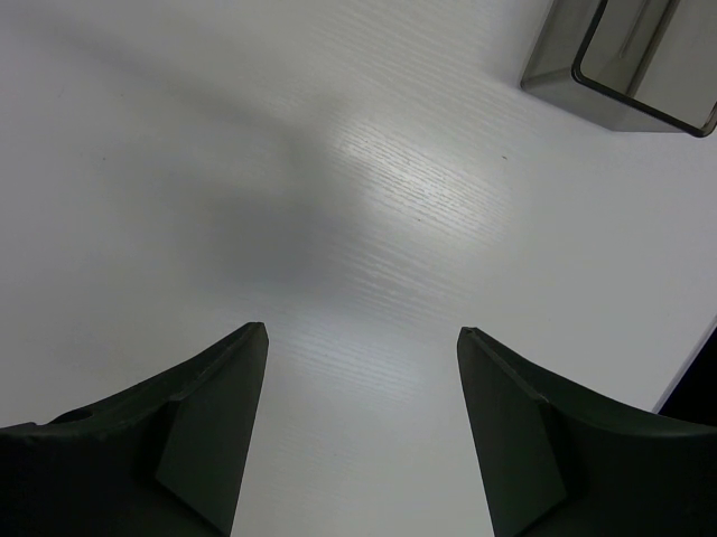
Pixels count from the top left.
Input: Measure the straight-line distance from pixel (x=383, y=188) to the dark translucent plastic tray located at (x=627, y=56).
Output: about 16.3 centimeters
Input: how far away is the dark translucent plastic tray located at (x=627, y=56) from the camera in this shot
Output: about 25.6 centimeters
Input: the depth at pixel (x=467, y=159)?
Output: about 26.4 centimeters
Input: how far away is pixel (x=403, y=201) from pixel (x=214, y=101)
Output: about 12.0 centimeters
